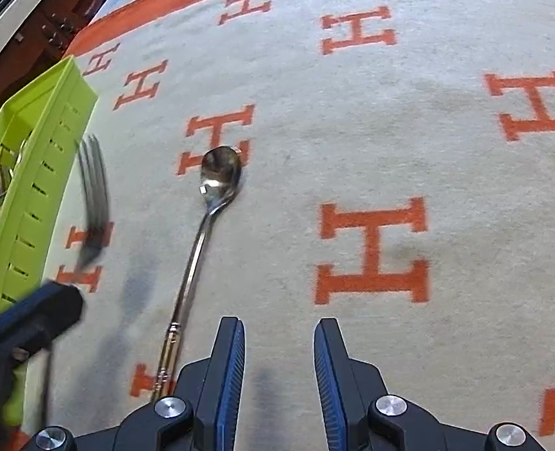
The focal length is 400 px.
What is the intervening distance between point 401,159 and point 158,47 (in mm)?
252

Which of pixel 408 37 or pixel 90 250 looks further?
pixel 90 250

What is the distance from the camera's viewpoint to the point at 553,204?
0.440ft

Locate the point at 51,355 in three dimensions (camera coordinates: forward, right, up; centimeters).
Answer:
(20.3, -13.7, -7.8)

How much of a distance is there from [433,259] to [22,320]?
0.531ft

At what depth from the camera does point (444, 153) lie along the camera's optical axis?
0.541 ft

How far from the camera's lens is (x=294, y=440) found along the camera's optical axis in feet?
0.440

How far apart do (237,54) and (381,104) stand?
121 millimetres

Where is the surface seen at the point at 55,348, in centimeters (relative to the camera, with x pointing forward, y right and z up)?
(20.4, -13.4, -7.3)

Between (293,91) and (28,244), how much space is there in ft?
0.658

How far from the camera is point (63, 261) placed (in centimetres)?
23.5

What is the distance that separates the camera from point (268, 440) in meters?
0.137

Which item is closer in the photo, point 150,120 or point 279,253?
point 279,253

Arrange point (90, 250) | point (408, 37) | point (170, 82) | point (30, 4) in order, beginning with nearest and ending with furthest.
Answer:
point (408, 37) < point (90, 250) < point (170, 82) < point (30, 4)

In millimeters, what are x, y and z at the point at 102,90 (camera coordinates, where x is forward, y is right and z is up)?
(325, -161, 126)

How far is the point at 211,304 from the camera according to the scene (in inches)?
6.92

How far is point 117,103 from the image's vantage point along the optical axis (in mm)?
298

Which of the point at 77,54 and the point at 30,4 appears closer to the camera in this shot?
the point at 77,54

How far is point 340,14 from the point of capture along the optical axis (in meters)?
0.240

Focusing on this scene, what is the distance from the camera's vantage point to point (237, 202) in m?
0.197

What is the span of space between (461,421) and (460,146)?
0.116 metres

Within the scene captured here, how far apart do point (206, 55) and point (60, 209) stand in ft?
0.520

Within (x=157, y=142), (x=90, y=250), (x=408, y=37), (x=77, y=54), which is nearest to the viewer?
(x=408, y=37)
